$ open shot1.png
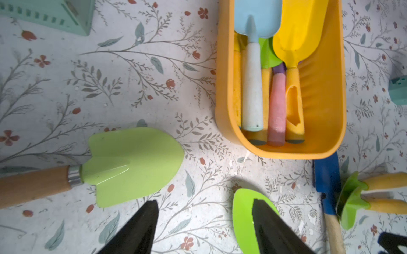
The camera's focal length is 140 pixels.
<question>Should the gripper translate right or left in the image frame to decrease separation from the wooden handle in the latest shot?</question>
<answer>Left</answer>
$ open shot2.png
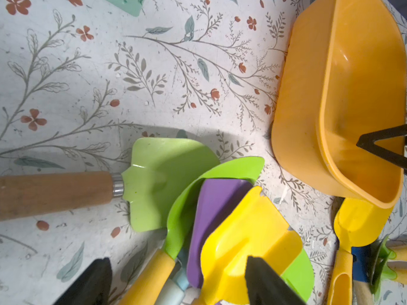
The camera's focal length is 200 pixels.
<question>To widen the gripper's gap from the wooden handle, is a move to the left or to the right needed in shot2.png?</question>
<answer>Right</answer>
